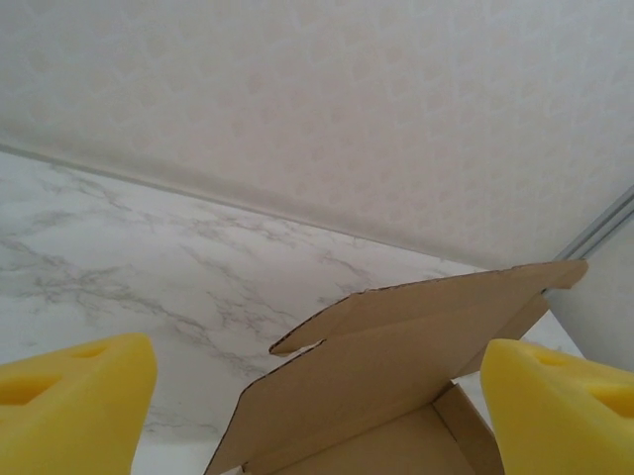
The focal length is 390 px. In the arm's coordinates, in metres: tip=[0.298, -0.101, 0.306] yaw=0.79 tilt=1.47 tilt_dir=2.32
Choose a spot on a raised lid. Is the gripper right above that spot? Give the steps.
Raised lid: pixel (395, 365)
Where the gripper would land: below the image
Offset right in the image ≈ 0.130 m
Offset up in the image ≈ 0.132 m
Image right, in the arm's axes = (cos(yaw), sin(yaw)) = (cos(0.79), sin(0.79)) = (0.704, 0.710)
Image up, in the arm's axes = (-sin(yaw), cos(yaw)) = (-0.710, 0.704)
Move = offset right × image right + offset up × image up = 0.130 × (0.704, 0.710) + 0.132 × (-0.710, 0.704) = (-0.002, 0.185) m
Goal = tip + move = (0.298, -0.101) + (-0.002, 0.185) = (0.296, 0.084) m
Length of the move = √((-0.002)² + 0.185²) = 0.185 m
Lined up (within 0.02 m)? 0.185 ≥ 0.02, so no
